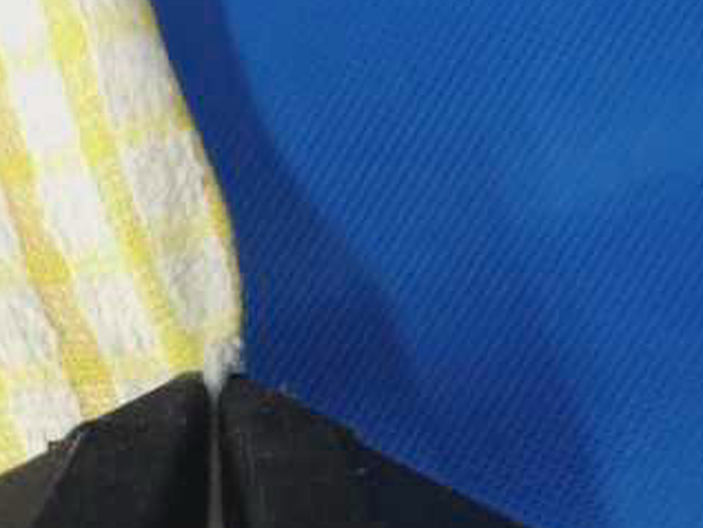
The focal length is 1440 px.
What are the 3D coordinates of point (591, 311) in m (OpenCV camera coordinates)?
(0.031, 0.006, 0.189)

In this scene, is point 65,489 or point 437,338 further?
point 437,338

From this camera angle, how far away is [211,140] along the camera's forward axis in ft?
0.63

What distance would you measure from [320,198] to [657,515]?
0.06 meters

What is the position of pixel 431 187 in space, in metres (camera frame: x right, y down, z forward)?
(0.010, -0.010, 0.191)

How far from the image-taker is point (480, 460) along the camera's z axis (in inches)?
7.37

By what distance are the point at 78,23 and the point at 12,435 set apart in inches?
2.07

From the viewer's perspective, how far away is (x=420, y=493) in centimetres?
11.1

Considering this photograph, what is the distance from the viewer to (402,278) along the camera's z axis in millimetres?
191

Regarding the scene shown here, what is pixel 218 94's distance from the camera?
0.19m

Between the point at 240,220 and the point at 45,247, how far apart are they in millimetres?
27

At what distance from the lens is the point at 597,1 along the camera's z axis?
0.630 feet

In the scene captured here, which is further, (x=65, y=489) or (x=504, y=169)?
(x=504, y=169)

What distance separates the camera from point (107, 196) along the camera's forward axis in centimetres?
17.8

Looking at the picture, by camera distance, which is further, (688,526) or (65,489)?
(688,526)

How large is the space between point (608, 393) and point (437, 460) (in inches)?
0.92

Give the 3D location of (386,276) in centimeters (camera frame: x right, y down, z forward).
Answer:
(0.5, 0.2, 19.1)

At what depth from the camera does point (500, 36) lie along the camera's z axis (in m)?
0.19

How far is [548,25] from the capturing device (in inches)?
7.56

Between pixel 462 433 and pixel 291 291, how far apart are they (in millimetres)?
29
